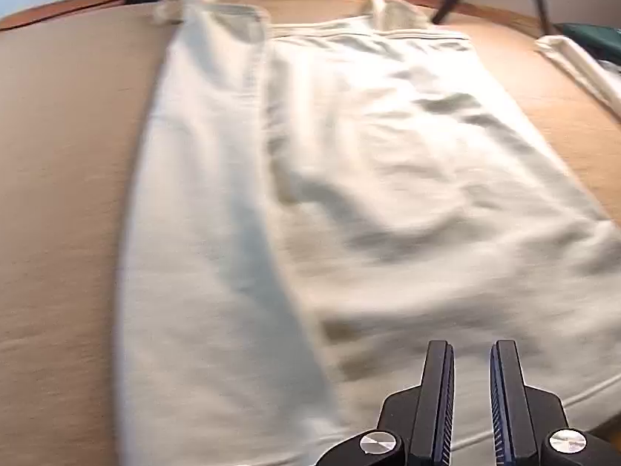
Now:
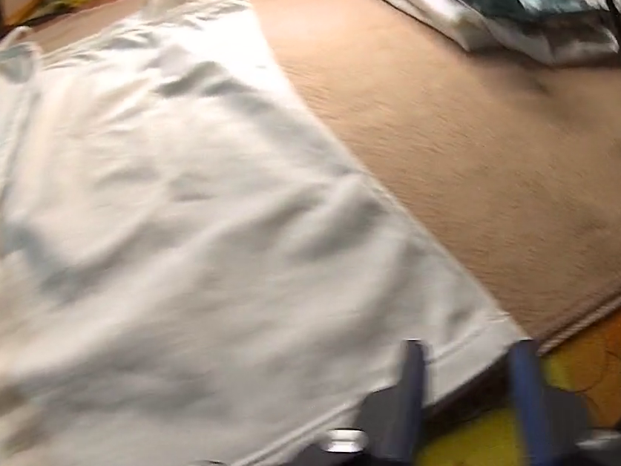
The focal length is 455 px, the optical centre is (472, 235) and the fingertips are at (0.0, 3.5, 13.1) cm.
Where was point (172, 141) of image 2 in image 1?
[451, 152]
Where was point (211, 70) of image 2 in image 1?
[468, 102]
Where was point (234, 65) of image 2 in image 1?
[486, 103]
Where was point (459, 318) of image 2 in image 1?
out of view
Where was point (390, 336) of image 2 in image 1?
out of view
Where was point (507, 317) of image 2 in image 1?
out of view
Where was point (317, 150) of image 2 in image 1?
[576, 195]
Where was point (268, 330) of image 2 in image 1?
[570, 316]
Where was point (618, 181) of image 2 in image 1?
out of view
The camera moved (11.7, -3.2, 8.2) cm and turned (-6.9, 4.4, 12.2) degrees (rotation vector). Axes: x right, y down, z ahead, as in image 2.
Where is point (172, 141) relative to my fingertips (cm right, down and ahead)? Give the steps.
In image 1: (451, 152)
Lens distortion: too large to triangulate
Estimated depth ≈ 21.1 cm
Right of the camera ≈ -16.8 cm
Down from the camera ≈ -5.3 cm
From the fingertips = (right, down, depth) − fingertips = (-16.8, -5.3, 21.1) − (0.0, 3.5, 13.1) = (-16.8, -8.8, 8.0) cm
Between the fingers? no
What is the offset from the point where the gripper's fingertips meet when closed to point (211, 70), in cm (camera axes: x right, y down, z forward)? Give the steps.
In image 1: (468, 102)
Lens distortion: too large to triangulate
Estimated depth ≈ 25.2 cm
Right of the camera ≈ -17.3 cm
Down from the camera ≈ -11.0 cm
From the fingertips = (right, down, depth) − fingertips = (-17.3, -11.0, 25.2) − (0.0, 3.5, 13.1) = (-17.3, -14.5, 12.1) cm
Between the fingers? no
